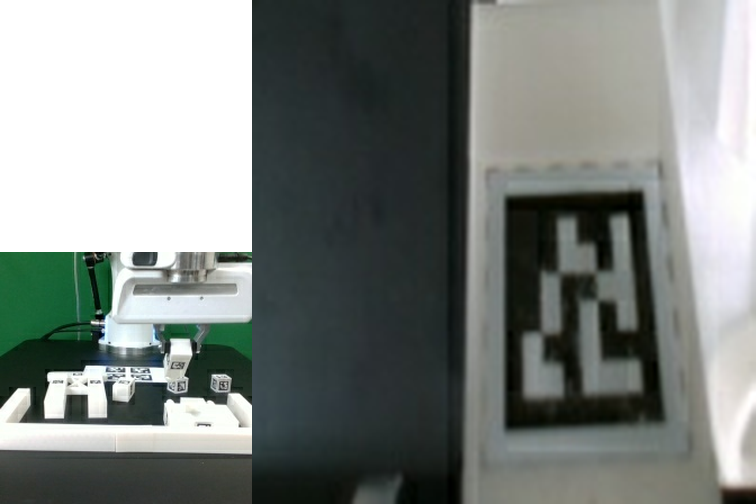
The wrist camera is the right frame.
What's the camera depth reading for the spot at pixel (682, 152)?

19.0 centimetres.

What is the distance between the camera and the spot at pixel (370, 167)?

19.7 centimetres.

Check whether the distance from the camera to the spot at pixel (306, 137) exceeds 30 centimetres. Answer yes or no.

No.

